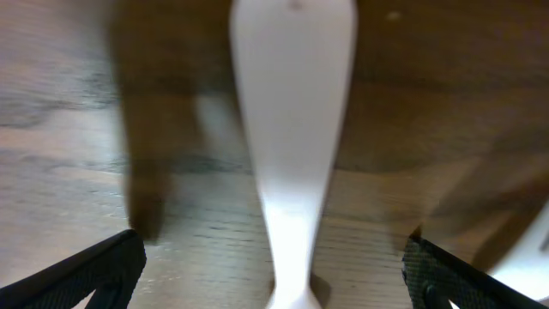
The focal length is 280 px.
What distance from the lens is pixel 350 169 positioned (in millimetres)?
77

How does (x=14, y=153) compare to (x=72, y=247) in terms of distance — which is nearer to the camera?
(x=14, y=153)

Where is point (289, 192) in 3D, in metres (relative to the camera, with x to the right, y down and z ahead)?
(0.005, 0.012, 0.082)

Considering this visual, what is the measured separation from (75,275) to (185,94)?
0.165 feet

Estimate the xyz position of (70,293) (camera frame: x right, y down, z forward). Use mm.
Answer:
(-46, 32, 63)

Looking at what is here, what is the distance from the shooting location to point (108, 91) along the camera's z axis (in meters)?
0.07

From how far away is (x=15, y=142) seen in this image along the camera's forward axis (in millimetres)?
74

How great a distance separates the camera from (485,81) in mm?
61

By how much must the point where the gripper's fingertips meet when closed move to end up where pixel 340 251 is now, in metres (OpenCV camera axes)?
(0.024, 0.000, 0.004)

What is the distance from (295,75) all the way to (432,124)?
0.119ft

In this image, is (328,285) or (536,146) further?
(328,285)

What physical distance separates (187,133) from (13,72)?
4.0 centimetres

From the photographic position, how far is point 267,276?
11.0 centimetres

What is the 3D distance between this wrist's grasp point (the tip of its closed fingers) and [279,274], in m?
0.02

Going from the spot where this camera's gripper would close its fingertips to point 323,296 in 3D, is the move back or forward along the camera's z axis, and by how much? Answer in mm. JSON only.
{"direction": "forward", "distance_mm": 24}

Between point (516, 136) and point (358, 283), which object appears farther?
point (358, 283)

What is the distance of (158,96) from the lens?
0.07 m

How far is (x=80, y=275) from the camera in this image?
66 mm

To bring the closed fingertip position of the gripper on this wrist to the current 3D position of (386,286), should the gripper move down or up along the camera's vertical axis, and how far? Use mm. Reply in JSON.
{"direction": "down", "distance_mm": 19}

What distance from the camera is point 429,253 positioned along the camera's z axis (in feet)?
0.27

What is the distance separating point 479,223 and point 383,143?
49 millimetres

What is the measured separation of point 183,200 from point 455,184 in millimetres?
80

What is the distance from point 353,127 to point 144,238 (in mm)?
80

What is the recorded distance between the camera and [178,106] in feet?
0.22

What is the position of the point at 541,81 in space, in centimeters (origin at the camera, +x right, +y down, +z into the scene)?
(5.9, -1.6, 6.0)
